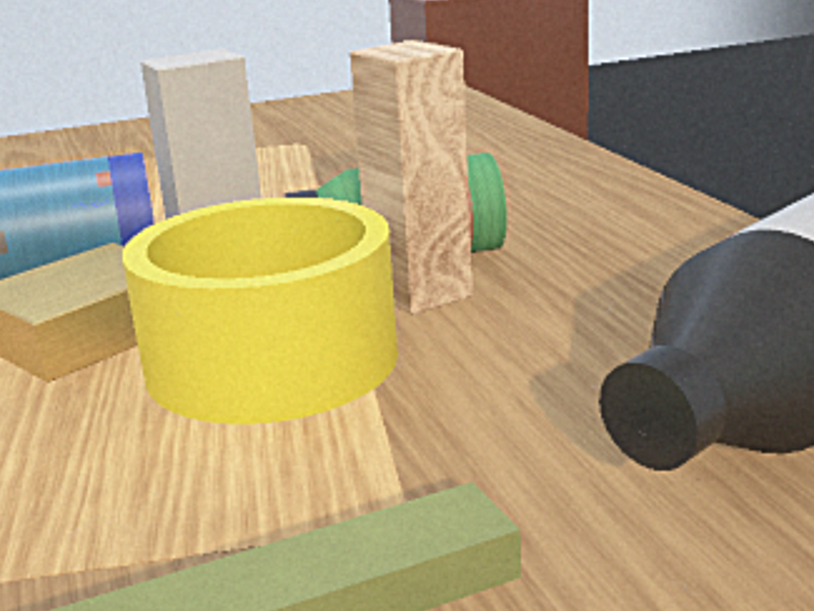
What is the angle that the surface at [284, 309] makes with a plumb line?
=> 0°
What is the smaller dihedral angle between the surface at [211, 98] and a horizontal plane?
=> 90°
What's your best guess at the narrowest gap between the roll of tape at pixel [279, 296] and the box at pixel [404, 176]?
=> 0.016 meters
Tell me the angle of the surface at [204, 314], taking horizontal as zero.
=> 90°
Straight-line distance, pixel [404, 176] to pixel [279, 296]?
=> 0.090 meters
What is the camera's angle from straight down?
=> 67°
